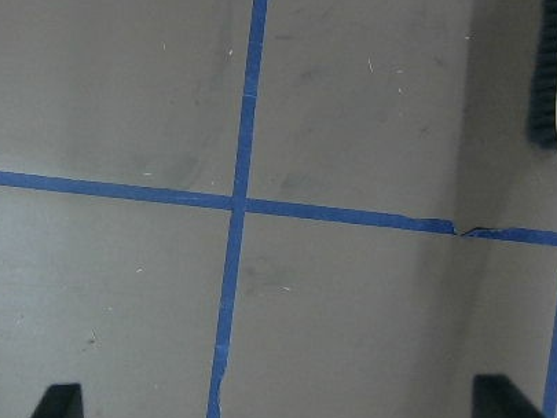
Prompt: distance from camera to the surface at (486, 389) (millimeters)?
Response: About 146 millimetres.

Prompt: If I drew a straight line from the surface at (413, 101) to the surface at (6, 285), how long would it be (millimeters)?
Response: About 316 millimetres.

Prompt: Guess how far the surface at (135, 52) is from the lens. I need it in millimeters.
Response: About 433 millimetres.

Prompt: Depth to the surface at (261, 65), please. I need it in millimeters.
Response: About 441 millimetres.

